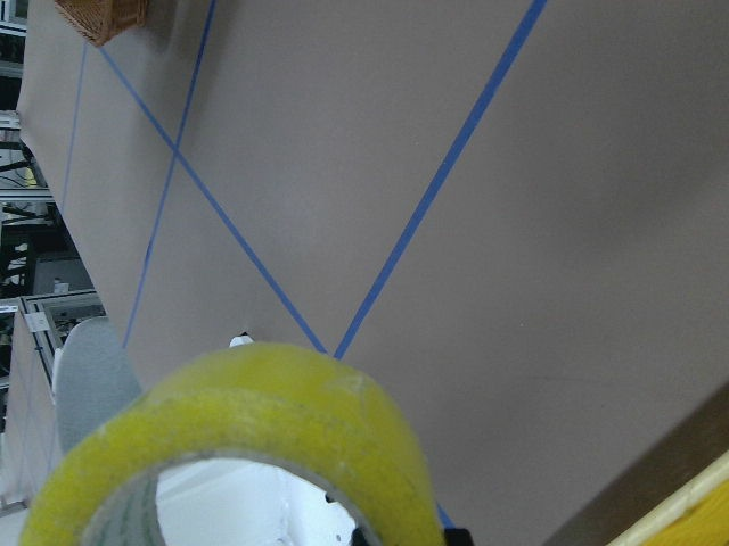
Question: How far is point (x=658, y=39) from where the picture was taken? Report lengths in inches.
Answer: 11

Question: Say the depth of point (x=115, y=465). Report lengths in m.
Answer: 0.10

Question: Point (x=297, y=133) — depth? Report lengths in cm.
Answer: 52

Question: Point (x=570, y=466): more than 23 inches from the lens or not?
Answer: No.

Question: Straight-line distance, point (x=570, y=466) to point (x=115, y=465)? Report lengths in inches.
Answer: 13

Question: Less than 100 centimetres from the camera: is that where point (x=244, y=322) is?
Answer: Yes.

